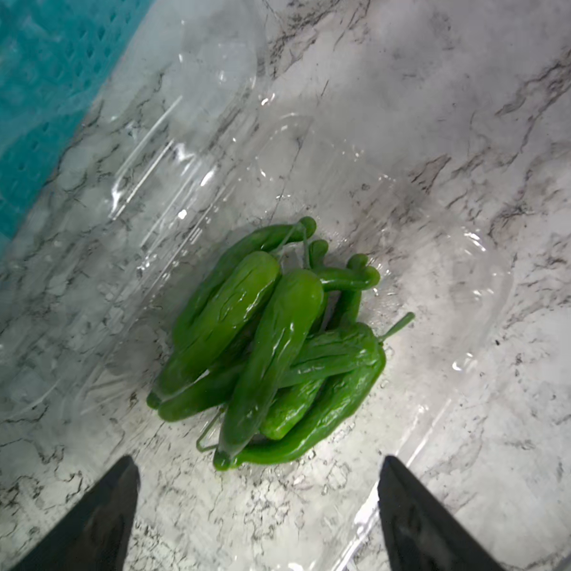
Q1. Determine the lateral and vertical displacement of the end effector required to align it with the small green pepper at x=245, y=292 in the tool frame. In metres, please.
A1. Left by 0.001 m and up by 0.023 m.

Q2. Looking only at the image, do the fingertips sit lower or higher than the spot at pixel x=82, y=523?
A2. Higher.

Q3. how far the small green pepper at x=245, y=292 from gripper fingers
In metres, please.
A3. ~0.067 m.

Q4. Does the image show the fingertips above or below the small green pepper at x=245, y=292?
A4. Below.

